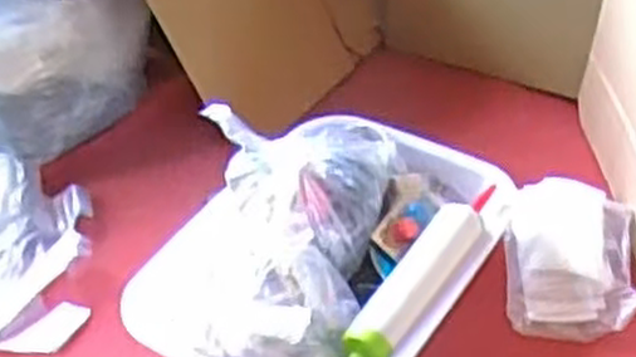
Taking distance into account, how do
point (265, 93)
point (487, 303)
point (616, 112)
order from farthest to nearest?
point (265, 93), point (616, 112), point (487, 303)

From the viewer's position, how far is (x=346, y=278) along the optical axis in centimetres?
73.1

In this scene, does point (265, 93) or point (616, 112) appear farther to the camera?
point (265, 93)

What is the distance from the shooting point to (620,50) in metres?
0.870

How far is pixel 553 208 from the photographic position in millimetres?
825

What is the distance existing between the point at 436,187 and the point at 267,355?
0.241 m

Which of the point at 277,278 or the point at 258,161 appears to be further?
the point at 258,161

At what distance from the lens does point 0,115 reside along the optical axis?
947 millimetres

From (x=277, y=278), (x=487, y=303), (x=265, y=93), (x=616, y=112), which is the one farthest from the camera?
(x=265, y=93)

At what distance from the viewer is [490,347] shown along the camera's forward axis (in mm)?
733

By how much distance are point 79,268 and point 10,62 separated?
230 mm

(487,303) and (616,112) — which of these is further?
(616,112)

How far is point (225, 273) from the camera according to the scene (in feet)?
2.356

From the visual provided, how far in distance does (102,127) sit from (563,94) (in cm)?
48.1

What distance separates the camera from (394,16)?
1.084 meters

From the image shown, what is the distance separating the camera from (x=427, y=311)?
684mm

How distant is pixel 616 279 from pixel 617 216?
0.072 m

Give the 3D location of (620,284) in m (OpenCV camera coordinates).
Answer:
(0.246, 0.087, 0.762)

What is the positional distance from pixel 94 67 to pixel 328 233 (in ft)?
1.217

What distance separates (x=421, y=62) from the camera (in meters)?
1.083

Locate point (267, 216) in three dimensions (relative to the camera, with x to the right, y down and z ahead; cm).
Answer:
(-3.9, 3.0, 74.2)

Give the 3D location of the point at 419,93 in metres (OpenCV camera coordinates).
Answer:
(0.111, -0.093, 1.042)

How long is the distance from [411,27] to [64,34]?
372 mm
